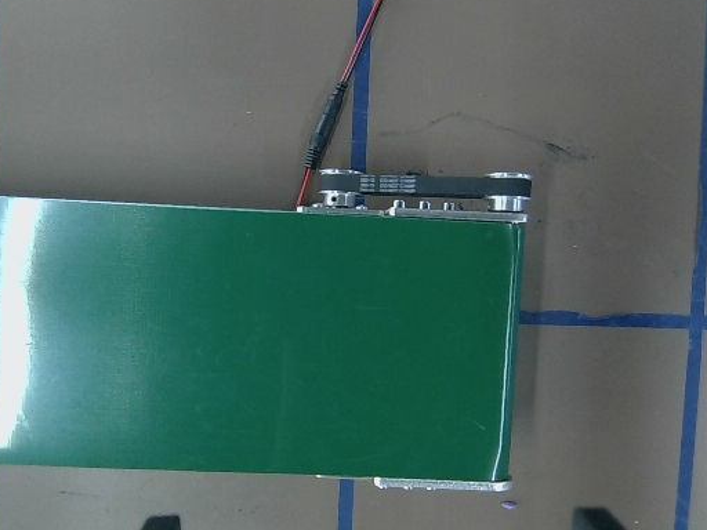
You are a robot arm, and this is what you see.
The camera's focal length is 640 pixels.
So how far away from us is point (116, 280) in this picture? 357 mm
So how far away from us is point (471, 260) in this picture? 369 mm
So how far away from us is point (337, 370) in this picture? 367 mm
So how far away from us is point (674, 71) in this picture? 446 mm
